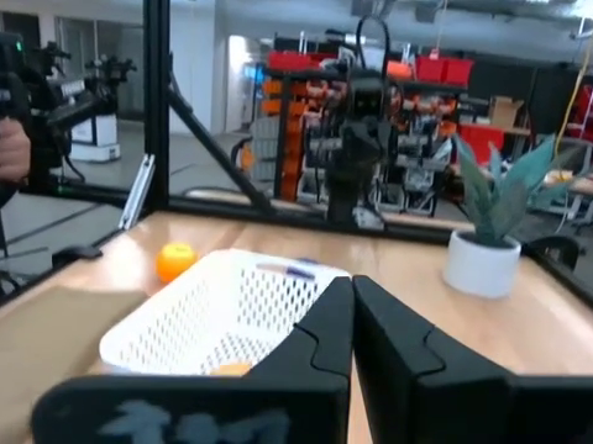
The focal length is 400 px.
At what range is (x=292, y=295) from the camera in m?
0.401

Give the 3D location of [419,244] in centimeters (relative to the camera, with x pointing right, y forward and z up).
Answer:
(23.2, 74.5, -4.3)

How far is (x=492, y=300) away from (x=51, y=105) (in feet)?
2.801

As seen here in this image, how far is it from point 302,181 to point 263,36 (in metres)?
2.852

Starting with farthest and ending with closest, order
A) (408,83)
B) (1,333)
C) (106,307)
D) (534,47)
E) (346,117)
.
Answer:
(534,47), (408,83), (346,117), (106,307), (1,333)

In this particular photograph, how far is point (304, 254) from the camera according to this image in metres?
0.646

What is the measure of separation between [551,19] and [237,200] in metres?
4.832

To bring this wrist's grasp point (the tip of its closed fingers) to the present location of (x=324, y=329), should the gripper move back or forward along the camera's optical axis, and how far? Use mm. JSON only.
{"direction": "back", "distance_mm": 37}

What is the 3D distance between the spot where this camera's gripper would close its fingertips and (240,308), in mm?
323

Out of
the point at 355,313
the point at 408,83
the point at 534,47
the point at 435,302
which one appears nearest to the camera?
the point at 355,313

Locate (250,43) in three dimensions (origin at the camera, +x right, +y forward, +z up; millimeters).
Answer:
(-527, 4591, 2046)

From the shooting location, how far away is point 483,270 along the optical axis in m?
0.545

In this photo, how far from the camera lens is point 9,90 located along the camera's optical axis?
0.561 m

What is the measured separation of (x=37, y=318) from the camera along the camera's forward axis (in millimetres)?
399

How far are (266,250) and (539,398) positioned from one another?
0.615 m

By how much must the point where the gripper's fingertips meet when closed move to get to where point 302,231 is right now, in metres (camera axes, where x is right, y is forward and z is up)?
(-0.003, 0.645, 0.001)

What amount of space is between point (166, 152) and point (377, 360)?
745mm

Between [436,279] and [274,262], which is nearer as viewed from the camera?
[274,262]

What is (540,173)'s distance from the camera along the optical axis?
1.777 ft

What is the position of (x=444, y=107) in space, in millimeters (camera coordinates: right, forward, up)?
(805, 2142, 622)

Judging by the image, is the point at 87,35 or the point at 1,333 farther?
the point at 87,35

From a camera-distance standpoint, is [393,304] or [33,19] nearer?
[393,304]

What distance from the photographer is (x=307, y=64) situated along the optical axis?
2.488m

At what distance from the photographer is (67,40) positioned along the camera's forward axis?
458.1 centimetres

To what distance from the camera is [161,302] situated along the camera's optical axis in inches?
12.55

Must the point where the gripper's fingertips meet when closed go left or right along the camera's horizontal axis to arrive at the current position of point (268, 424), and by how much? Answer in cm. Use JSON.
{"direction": "left", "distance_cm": 1.7}

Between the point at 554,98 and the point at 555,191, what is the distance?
3.837 metres
